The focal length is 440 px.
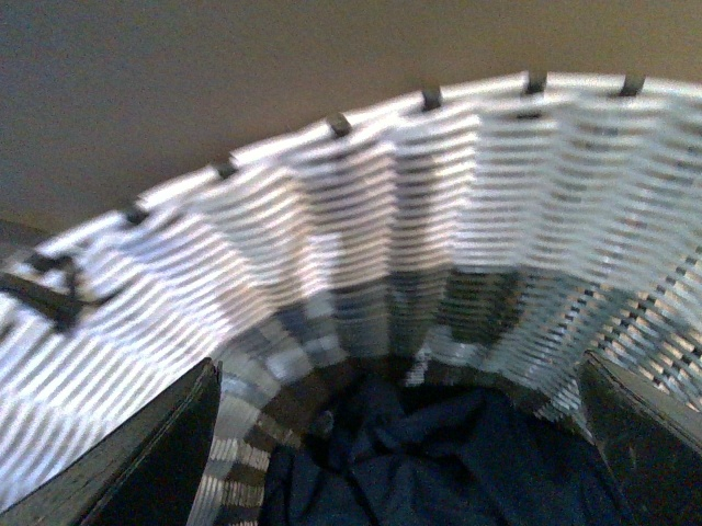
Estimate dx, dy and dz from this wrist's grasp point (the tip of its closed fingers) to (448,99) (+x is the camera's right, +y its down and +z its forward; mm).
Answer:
(26, -83, 54)

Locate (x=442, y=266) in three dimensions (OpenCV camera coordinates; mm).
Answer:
(50, -1, 242)

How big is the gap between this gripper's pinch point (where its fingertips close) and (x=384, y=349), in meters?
0.244

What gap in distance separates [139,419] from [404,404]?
0.330 m

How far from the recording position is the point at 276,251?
0.201m

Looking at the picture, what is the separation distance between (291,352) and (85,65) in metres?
0.220

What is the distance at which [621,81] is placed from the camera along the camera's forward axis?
0.145 meters

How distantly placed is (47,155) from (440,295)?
20.7 cm

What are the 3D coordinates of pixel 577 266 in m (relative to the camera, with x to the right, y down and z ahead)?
(0.120, -0.001, 0.230)

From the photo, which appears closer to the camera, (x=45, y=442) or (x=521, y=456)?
(x=45, y=442)

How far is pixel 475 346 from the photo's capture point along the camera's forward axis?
32.1 cm

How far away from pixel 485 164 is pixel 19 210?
0.184 m

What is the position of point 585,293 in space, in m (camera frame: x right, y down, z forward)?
(0.132, 0.014, 0.246)

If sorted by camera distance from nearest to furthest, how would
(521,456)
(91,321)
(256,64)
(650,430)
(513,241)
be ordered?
(650,430) < (256,64) < (91,321) < (513,241) < (521,456)

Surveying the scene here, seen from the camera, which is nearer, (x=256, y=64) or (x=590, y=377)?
(x=590, y=377)

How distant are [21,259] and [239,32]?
0.103 meters

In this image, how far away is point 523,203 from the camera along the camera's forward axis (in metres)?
0.197

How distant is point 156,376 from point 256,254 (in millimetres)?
90

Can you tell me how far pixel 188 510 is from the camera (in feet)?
0.297

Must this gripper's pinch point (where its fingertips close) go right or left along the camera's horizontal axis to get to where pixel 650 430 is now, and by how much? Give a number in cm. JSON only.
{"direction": "right", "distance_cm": 4.6}

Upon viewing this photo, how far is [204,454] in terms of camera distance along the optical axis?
0.315 ft

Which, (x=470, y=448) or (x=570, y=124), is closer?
(x=570, y=124)

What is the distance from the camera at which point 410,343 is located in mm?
330

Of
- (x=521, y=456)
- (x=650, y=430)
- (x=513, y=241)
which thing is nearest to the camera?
(x=650, y=430)

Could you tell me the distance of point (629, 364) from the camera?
0.271m

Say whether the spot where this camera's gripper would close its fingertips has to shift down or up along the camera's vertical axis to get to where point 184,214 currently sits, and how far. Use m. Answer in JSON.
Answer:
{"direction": "up", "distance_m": 0.042}

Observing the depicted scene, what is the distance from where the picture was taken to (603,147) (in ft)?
0.545
